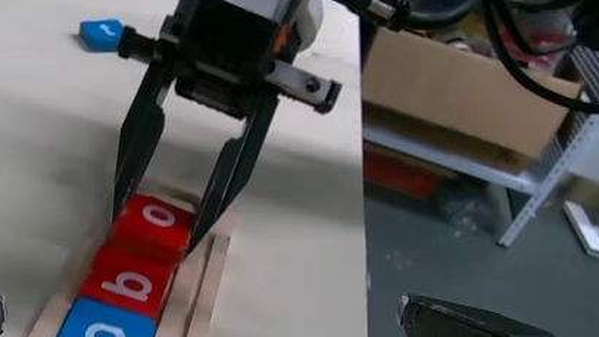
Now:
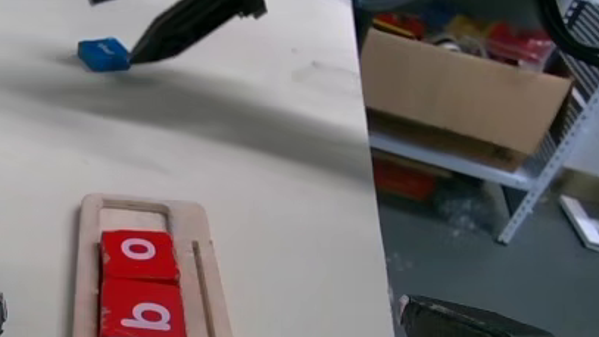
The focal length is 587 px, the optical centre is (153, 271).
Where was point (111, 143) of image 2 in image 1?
[103, 122]
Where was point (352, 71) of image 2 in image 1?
[352, 63]
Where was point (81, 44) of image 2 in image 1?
[83, 24]
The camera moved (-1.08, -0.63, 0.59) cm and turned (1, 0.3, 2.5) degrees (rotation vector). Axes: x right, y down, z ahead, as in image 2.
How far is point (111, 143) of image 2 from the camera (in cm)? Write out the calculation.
Match in image 1: (103, 122)
Lens distortion: small
Without the rotation = (103, 122) rotated by (-1, -0.3, -2.5) degrees = (94, 135)
Disparity in x = 94 - 111 = -17 px
Pixels from centre = 94 - 153 = -59 px
Depth = (focal length · move right - pixels from centre · move ahead) / disparity = (587 · (-1.08) - (-59) · 0.59) / (-17) = (-633.96 - (-34.81)) / (-17) = -599.15 / (-17) = 35.2 cm
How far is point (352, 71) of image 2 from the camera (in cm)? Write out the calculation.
Match in image 1: (352, 63)
Lens distortion: small
Without the rotation = (352, 63) rotated by (-1, -0.3, -2.5) degrees = (338, 66)
Disparity in x = 338 - 352 = -14 px
Pixels from centre = 338 - 153 = 185 px
Depth = (focal length · move right - pixels from centre · move ahead) / disparity = (587 · (-1.08) - 185 · 0.59) / (-14) = (-633.96 - 109.15) / (-14) = -743.11 / (-14) = 53.1 cm
